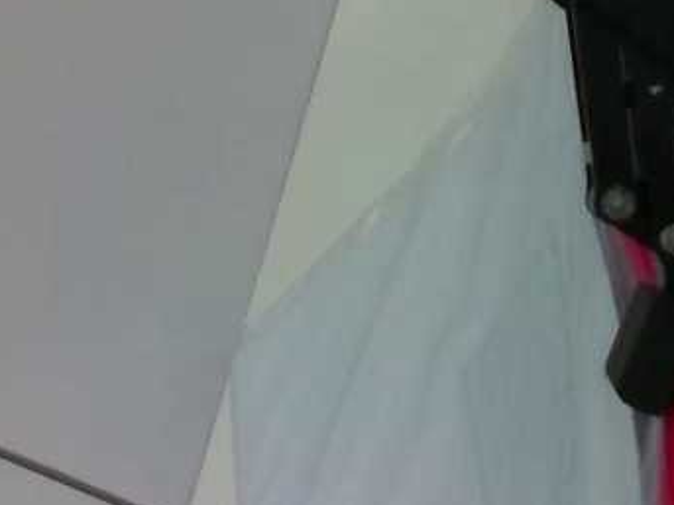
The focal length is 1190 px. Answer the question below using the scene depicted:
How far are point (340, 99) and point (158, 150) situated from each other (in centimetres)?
8.7

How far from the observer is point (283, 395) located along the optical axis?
42.0cm

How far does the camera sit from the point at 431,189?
1.311 feet

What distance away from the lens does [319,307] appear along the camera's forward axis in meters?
0.43

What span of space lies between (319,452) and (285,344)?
65 millimetres

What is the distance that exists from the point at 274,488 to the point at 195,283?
0.10m

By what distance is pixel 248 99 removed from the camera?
507 mm

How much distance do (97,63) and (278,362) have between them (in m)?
0.14

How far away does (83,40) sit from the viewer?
45.9cm

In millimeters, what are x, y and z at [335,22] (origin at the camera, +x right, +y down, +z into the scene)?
(-1, -108, 557)

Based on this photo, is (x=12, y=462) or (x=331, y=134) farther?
(x=331, y=134)

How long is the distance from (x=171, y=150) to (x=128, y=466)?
125 mm

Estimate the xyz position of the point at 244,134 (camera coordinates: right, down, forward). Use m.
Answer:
(-0.039, -0.050, 0.501)

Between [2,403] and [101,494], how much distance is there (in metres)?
0.05

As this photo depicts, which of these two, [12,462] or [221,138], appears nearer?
[12,462]

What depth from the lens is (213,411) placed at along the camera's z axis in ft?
1.50

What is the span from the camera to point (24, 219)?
16.75 inches

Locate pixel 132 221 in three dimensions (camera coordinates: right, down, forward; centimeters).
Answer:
(-7.7, -1.2, 45.4)

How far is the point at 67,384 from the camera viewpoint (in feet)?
1.38

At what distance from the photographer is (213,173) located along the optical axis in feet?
1.59
